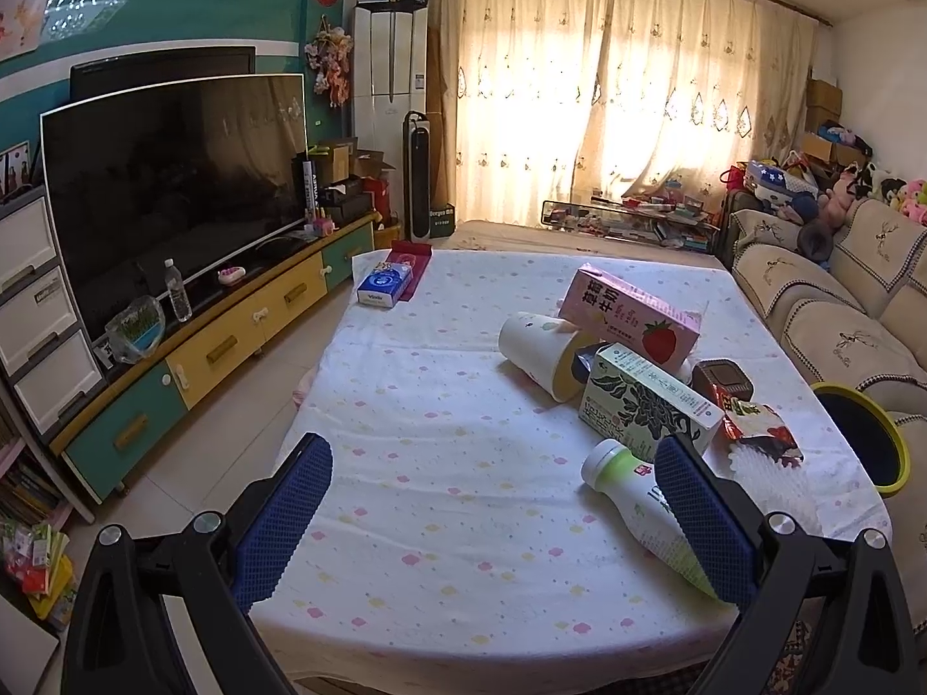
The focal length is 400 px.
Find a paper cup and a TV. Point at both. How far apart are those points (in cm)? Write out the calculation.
Paper cup: pixel (539, 343), depth ≈ 36.9 cm
TV: pixel (181, 172), depth ≈ 115.5 cm
Gap in the image plane ≈ 145.4 cm
Depth gap = 115.5 - 36.9 = 78.6 cm
Total distance = sqrt(gap in the image plane^2 + depth gap^2) = sqrt(145.4^2 + 78.6^2) = 165.3 cm
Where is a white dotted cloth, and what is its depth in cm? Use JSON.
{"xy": [457, 565], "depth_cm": 23.3}
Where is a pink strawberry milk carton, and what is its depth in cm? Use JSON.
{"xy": [600, 303], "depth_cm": 33.7}
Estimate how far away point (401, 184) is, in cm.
252.6
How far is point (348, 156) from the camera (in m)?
2.052
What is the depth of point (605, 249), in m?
2.365
